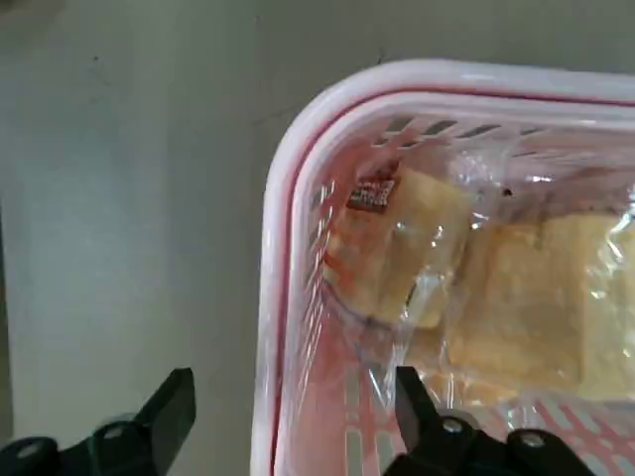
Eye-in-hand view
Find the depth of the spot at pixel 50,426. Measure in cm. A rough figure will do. approximately 33 cm
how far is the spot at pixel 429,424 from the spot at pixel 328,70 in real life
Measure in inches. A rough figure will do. approximately 9 in
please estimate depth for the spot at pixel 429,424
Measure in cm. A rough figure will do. approximately 10 cm
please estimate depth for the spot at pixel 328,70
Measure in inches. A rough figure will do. approximately 10 in
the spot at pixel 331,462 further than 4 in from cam yes
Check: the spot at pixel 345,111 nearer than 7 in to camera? yes
